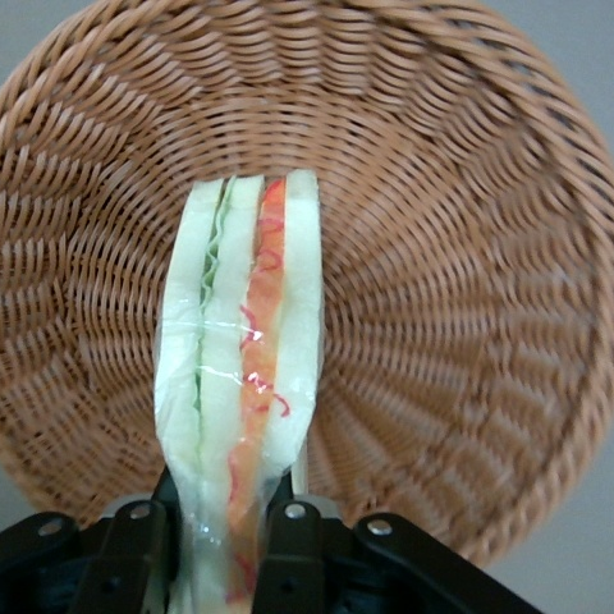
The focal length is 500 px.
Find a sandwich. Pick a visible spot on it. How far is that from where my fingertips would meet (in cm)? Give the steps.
Where the fingertips would meet: pixel (232, 472), depth: about 16.3 cm
Sandwich: pixel (241, 384), depth: about 14.3 cm
Ahead = object depth - fingertip depth = 14.3 - 16.3 = -2.0 cm
Right of the fingertips: about 0.4 cm
Down from the fingertips: about -3.2 cm
Straight-line distance = sqrt(ahead^2 + right^2 + down^2) = sqrt((-2.0)^2 + 0.4^2 + (-3.2)^2) = 3.8 cm
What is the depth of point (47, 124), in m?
0.201
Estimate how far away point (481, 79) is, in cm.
17.7
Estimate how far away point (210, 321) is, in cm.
15.1
